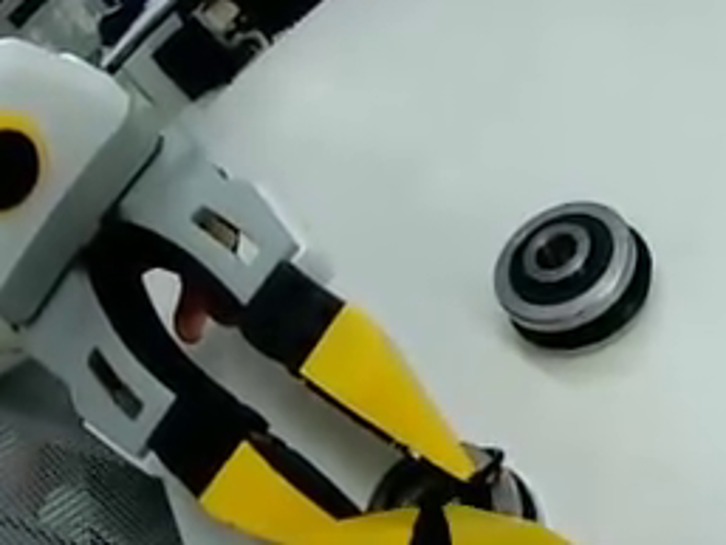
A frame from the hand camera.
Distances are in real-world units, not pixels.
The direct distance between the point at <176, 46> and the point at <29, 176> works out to 3.04 m.
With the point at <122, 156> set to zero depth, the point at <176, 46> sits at 2.66 m.
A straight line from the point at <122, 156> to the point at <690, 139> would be 0.18 m long.
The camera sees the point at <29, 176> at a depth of 0.14 m.
